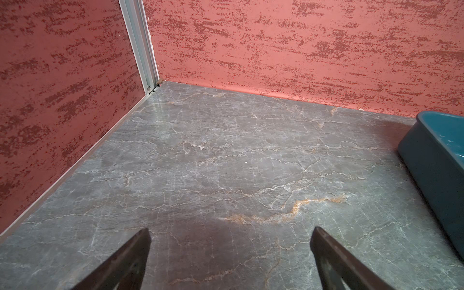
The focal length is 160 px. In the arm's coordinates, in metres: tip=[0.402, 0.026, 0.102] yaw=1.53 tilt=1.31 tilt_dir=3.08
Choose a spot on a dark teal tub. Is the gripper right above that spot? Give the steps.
Dark teal tub: pixel (424, 159)
Where the gripper would land: (222, 278)
Error right in the picture ≈ 0.287 m
Error up in the picture ≈ 0.122 m
Picture right, in the arm's axes = (cos(yaw), sin(yaw)) = (cos(1.53), sin(1.53)) = (0.041, 0.999)
Picture up, in the arm's axes = (-sin(yaw), cos(yaw)) = (-0.999, 0.041)
Move = error right * picture right + error up * picture up = 0.287 * (0.041, 0.999) + 0.122 * (-0.999, 0.041) = (-0.110, 0.292) m
Target = tip + move = (0.402, 0.026) + (-0.110, 0.292) = (0.292, 0.318) m
Length of the move = sqrt((-0.110)^2 + 0.292^2) = 0.312 m
Lined up (within 0.02 m)? 0.312 >= 0.02, so no
